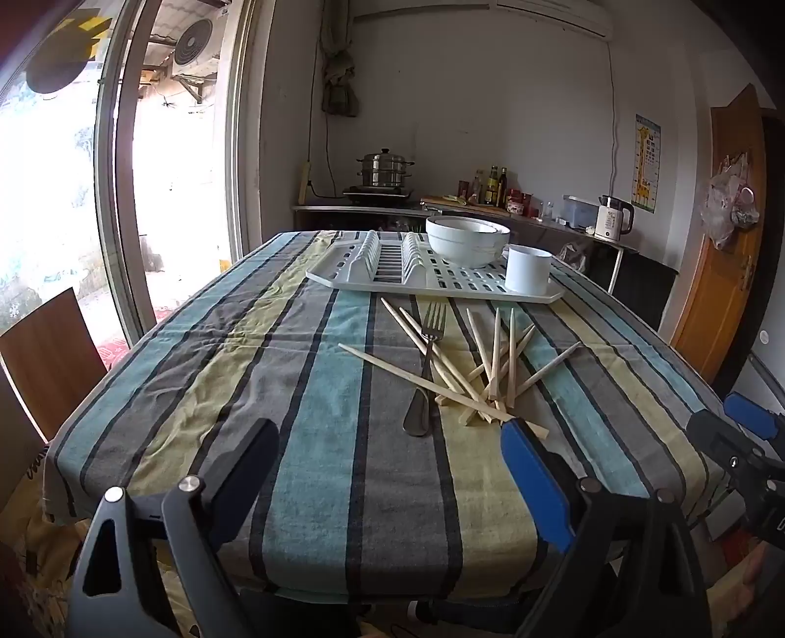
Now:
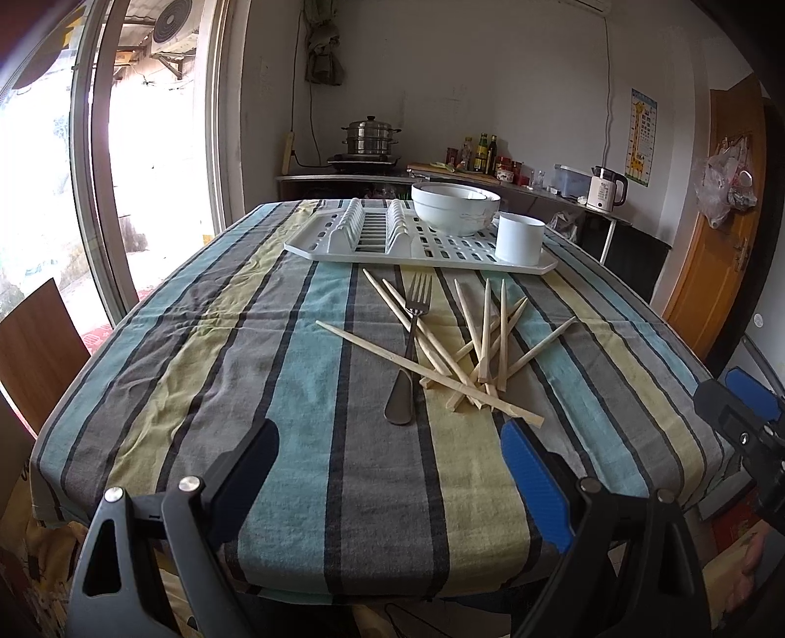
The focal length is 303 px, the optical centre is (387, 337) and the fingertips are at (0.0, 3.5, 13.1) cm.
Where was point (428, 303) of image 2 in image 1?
[443, 330]
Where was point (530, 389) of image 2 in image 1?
[536, 407]
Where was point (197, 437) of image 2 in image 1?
[226, 442]
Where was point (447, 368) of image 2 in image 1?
[460, 387]
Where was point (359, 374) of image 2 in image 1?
[380, 392]
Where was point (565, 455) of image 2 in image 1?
[566, 458]
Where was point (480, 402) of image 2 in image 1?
[490, 416]
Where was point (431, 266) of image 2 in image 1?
[444, 296]
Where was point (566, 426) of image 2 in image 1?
[570, 440]
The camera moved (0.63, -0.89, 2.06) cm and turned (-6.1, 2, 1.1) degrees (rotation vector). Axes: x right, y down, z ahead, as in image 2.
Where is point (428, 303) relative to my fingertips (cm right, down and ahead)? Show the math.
Same point in image 1: (443, 330)
Lens distortion: small
Corrected for the turn = (443, 330) rotated by (6.1, -2, -1.1) degrees = (432, 297)
Shift in y = 297 − 303 = -6 px, too small to triangulate
Depth ≈ 30.0 cm
Right of the camera = (x − centre x) × depth / focal length = (428 − 387) × 30.0 / 303 = 4.1 cm
Down from the camera = (y − centre y) × depth / focal length = (303 − 337) × 30.0 / 303 = -3.4 cm
From the fingertips = (right, down, depth) − fingertips = (4.1, -3.4, 30.0) − (0.0, 3.5, 13.1) = (4.1, -6.9, 16.9) cm
Between the fingers? no
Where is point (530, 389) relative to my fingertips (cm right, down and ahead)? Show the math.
Same point in image 1: (536, 407)
Lens distortion: too large to triangulate
Depth ≈ 20.9 cm
Right of the camera ≈ 10.8 cm
Down from the camera ≈ 4.0 cm
From the fingertips = (right, down, depth) − fingertips = (10.8, 4.0, 20.9) − (0.0, 3.5, 13.1) = (10.8, 0.5, 7.8) cm
Between the fingers? no
